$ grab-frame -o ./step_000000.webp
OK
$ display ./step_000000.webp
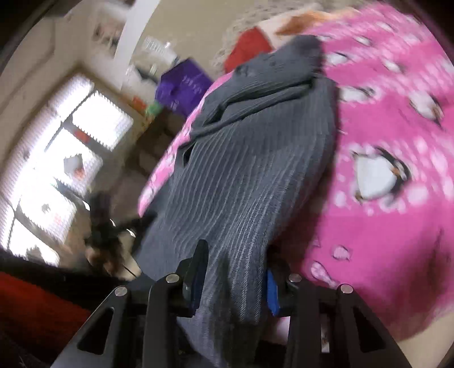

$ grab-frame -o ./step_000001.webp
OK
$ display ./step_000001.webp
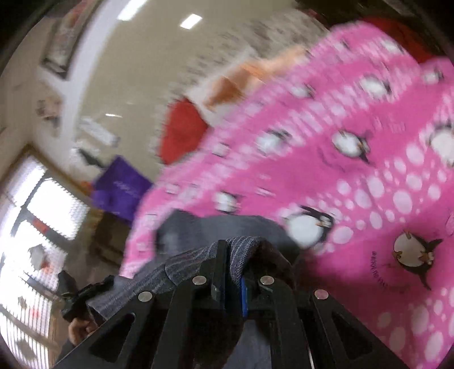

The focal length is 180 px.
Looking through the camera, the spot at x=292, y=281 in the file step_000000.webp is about 0.07 m away.
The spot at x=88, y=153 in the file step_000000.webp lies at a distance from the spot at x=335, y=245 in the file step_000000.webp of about 3.01 m.
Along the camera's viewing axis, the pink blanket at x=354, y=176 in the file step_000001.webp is 0.14 m out.
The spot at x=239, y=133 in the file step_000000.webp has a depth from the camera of 0.19 m.
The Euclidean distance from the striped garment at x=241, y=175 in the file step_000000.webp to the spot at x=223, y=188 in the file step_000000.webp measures 0.02 m.
